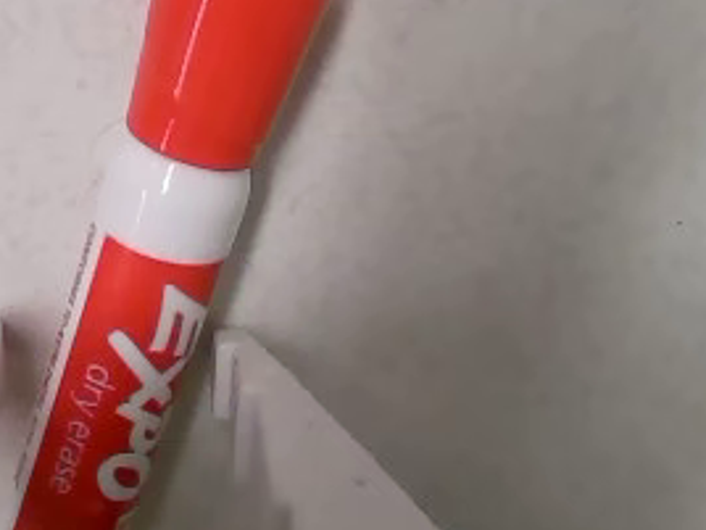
From this vantage point, how far off is the cap located at (233, 46)? A rough figure will do. Write numbers in words. four inches
I want to know how far the spot at pixel (230, 249) is from the camera. A rough figure will do. Write numbers in words. five inches
Guess how far the spot at pixel (654, 138) is from the lens. A rough figure will do. Write numbers in words. five inches
Which is at a greater distance from the camera, the spot at pixel (172, 38) or the spot at pixel (280, 346)? the spot at pixel (280, 346)
How far is the spot at pixel (499, 114) from me, looking through this camera? A rough figure will do. Write numbers in words. five inches
What is the Euclidean distance between the cap located at (233, 46) and the spot at pixel (280, 346)? A rough figure will do. Write numbers in words. two inches
The spot at pixel (312, 77) — depth? A rough figure will do. Write numbers in words. five inches
Measure the spot at pixel (654, 138) to the spot at pixel (312, 77), straight line. A rough figure will do. Write numbers in words. two inches
